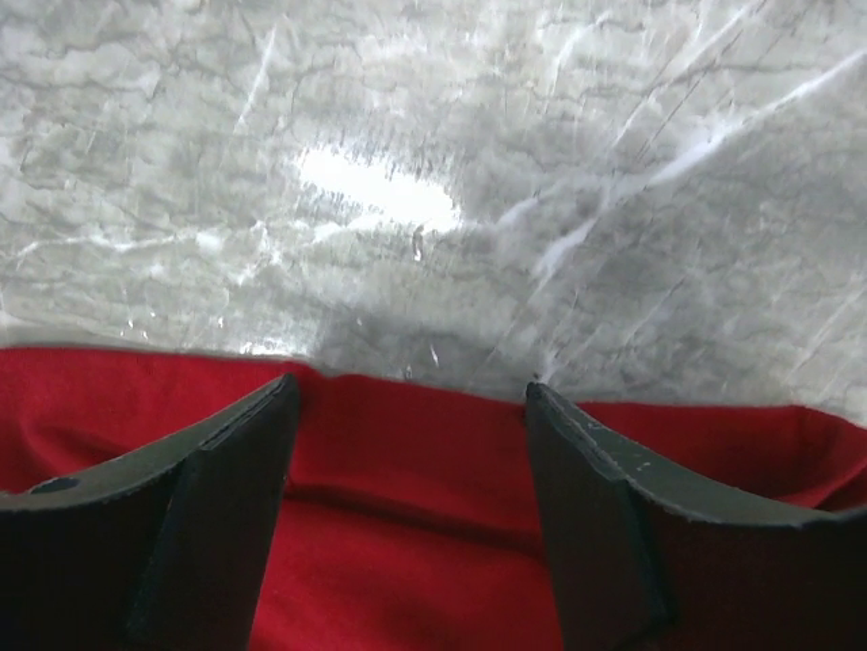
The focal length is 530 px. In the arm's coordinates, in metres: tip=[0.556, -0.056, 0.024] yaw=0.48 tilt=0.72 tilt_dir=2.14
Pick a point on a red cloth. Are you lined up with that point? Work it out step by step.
Red cloth: pixel (408, 548)
Spot straight below the gripper: (413, 386)
Gap right in the picture ≈ -0.002 m
Gap up in the picture ≈ -0.051 m
Picture right, in the arm's axes = (cos(yaw), sin(yaw)) = (cos(0.48), sin(0.48)) = (0.887, 0.462)
Picture up, in the arm's axes = (-sin(yaw), cos(yaw)) = (-0.462, 0.887)
Move = gap right × picture right + gap up × picture up = -0.002 × (0.887, 0.462) + (-0.051) × (-0.462, 0.887) = (0.022, -0.046) m
New position = tip + move = (0.556, -0.056) + (0.022, -0.046) = (0.578, -0.102) m
Distance to move = √(0.022² + (-0.046)²) = 0.051 m
Lined up (within 0.02 m)? 0.051 ≥ 0.02, so no
